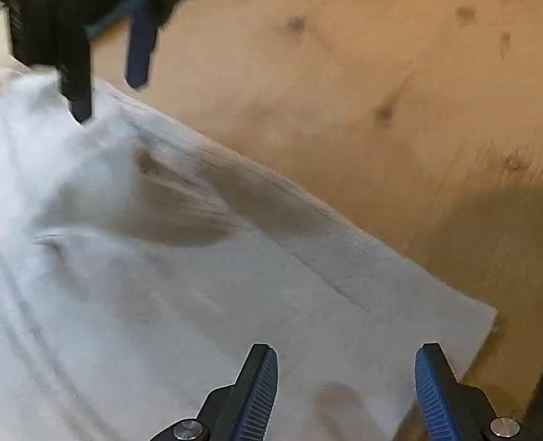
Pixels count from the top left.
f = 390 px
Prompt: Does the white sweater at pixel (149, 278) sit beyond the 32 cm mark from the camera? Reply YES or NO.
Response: NO

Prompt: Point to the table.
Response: (417, 88)

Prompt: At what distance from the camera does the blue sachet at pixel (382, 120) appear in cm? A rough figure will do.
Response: I can't answer that: there isn't a blue sachet in the photo.

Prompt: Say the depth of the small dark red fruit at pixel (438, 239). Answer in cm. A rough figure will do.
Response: I can't tell, because I don't see any small dark red fruit.

